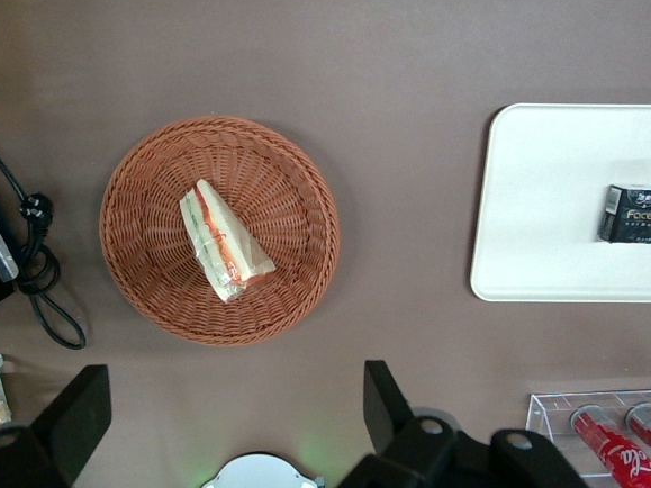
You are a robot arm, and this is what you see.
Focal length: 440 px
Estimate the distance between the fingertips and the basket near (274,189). About 0.399 m from the basket near (274,189).
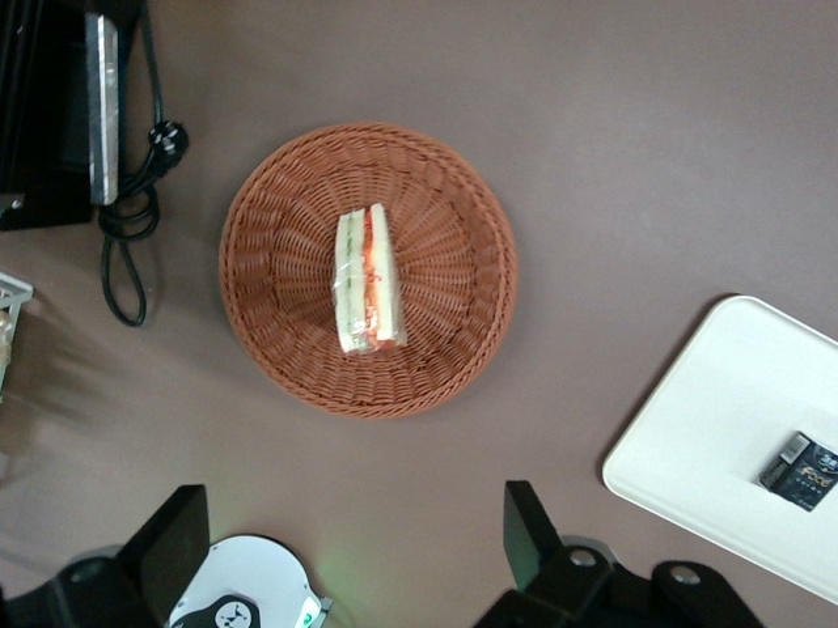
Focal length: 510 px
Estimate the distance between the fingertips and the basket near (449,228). About 0.383 m from the basket near (449,228).
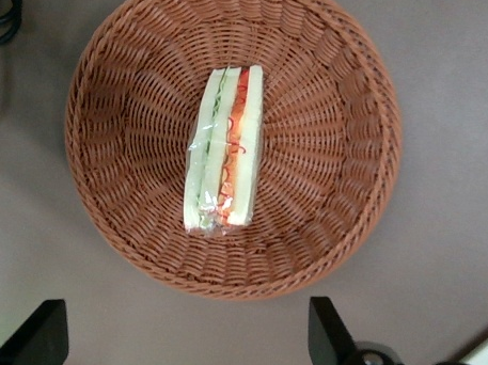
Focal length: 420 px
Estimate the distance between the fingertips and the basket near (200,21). About 0.283 m from the basket near (200,21).
